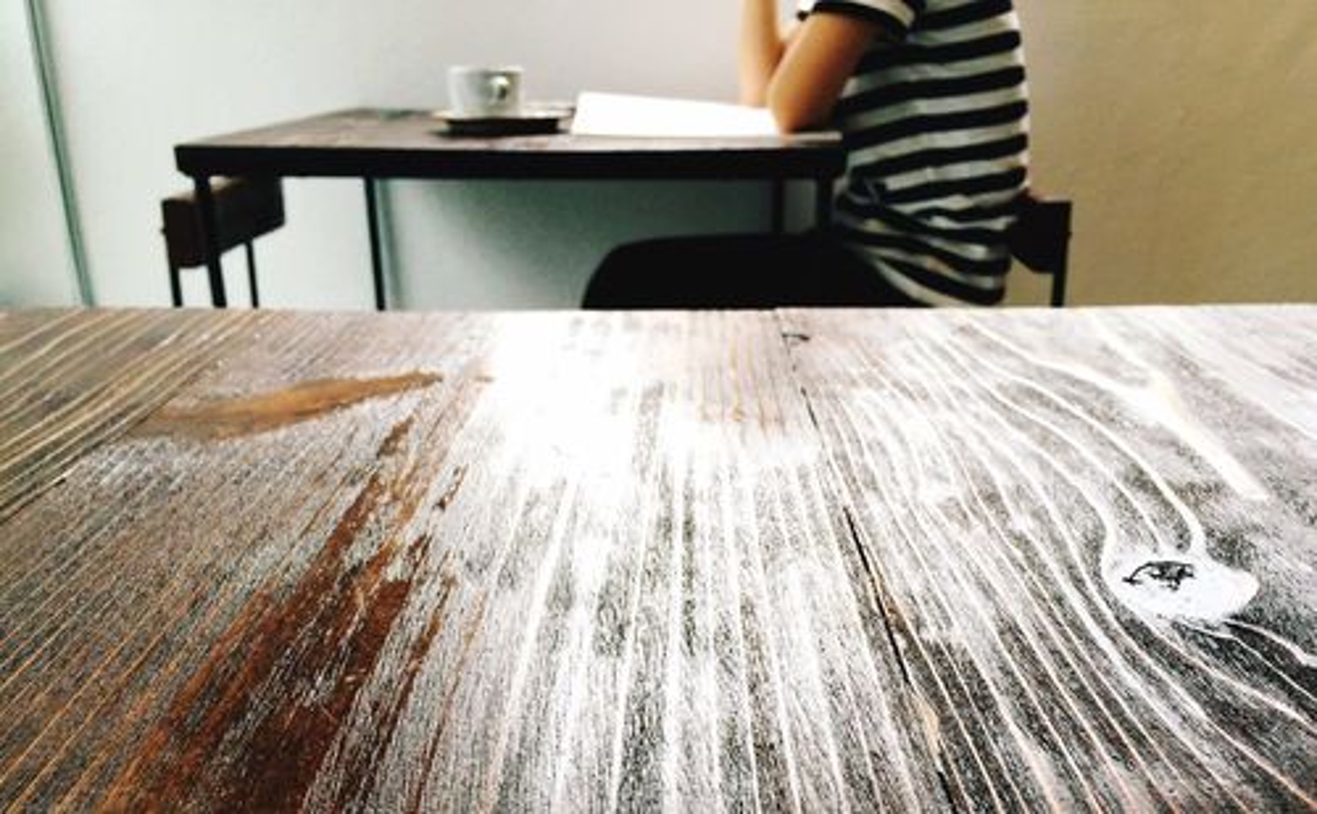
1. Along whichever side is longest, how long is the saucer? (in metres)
0.15
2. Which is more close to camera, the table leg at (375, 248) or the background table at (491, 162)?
background table
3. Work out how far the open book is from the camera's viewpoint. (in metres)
1.85
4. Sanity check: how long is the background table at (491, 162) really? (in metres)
0.67
